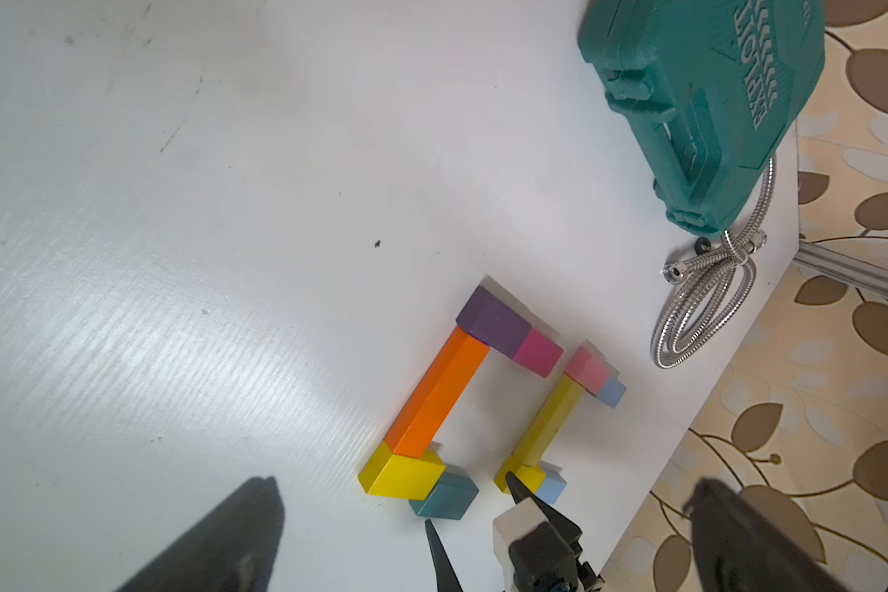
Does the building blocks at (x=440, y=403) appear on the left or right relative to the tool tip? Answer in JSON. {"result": "left"}
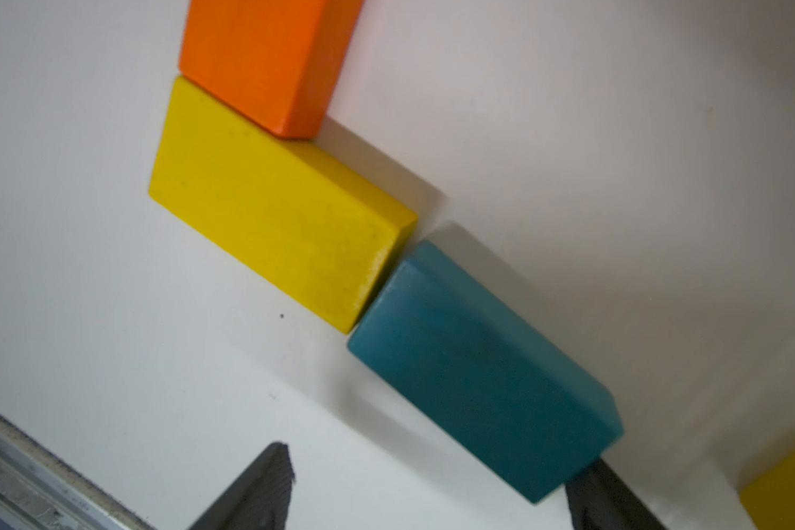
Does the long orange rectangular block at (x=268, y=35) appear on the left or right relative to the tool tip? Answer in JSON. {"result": "left"}
